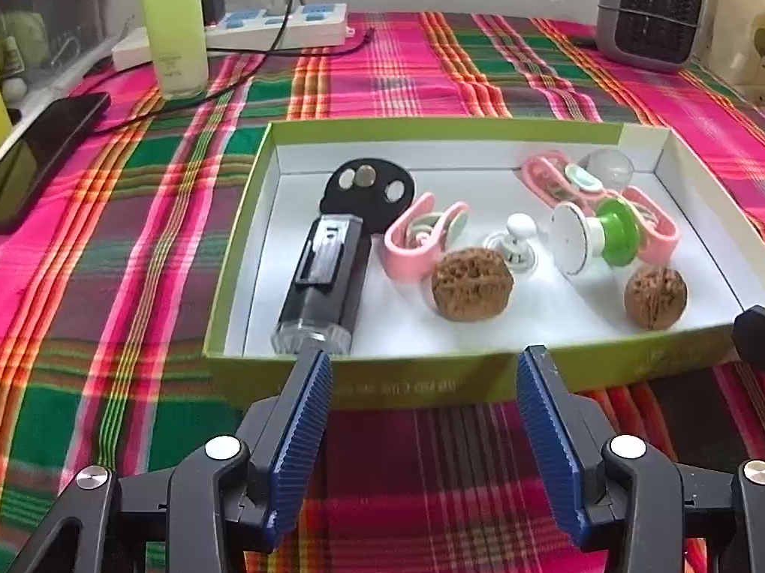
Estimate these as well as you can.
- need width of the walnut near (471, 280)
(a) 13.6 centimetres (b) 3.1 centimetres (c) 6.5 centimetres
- (b)
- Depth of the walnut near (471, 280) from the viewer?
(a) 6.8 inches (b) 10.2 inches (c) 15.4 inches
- (a)
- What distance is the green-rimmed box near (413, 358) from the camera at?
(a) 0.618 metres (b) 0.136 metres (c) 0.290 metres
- (b)
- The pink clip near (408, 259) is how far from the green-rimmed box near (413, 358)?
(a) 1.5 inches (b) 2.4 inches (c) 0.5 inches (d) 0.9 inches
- (b)
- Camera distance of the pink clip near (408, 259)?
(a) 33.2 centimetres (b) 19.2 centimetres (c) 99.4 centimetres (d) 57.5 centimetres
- (b)
